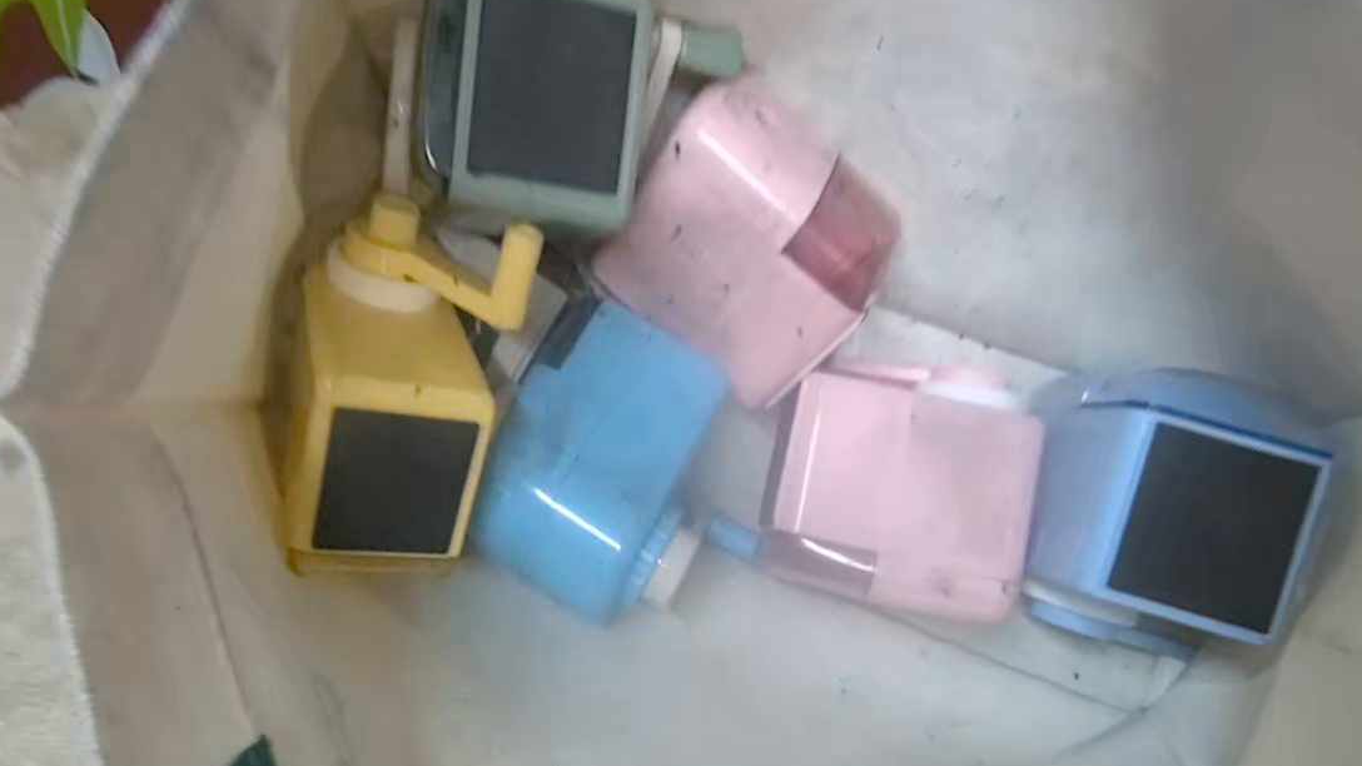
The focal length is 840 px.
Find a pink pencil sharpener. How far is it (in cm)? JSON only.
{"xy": [754, 247], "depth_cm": 24.9}
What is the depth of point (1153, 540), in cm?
22.4
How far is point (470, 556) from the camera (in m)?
0.284
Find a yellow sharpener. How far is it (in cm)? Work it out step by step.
Position in the image: (386, 372)
Endpoints: (342, 568), (427, 243)
Size in the image = √((427 - 342)² + (568 - 243)²) = 336 px
Physical size ≈ 9.0 cm
Depth = focal length · physical size / size in the image = 840 · 9.0 / 336 = 22.5 cm
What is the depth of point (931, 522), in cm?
25.8
